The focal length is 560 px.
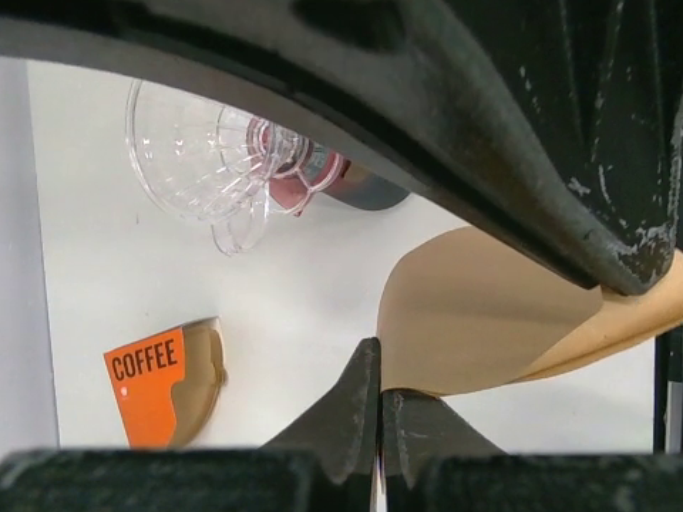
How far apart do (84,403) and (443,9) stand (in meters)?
0.777

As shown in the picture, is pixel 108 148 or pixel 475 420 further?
pixel 108 148

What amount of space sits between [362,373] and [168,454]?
80 mm

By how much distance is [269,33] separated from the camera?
0.172 feet

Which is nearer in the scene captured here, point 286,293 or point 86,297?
point 286,293

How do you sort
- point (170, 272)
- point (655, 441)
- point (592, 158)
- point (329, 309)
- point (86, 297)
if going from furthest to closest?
point (86, 297)
point (170, 272)
point (329, 309)
point (655, 441)
point (592, 158)

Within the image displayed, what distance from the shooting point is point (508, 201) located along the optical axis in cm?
7.3

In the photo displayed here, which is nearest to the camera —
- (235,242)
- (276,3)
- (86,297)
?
(276,3)

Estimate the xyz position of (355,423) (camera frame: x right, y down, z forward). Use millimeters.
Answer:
(2, 26, 87)

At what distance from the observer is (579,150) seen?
73mm

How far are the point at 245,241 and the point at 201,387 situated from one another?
0.154 m

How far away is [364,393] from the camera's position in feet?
0.330

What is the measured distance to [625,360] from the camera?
0.390 meters

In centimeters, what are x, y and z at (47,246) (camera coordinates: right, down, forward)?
(-37.0, -1.1, 73.3)

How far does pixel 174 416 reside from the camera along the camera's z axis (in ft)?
1.809

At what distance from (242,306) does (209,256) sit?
0.065 m

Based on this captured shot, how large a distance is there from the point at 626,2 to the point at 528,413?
408 millimetres

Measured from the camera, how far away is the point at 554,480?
0.103ft

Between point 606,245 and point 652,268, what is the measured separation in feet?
0.056

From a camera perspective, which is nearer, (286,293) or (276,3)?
(276,3)

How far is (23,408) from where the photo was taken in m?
0.735

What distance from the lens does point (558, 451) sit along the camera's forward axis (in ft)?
1.374

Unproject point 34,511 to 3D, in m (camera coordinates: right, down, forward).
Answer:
(-0.018, 0.015, 0.033)
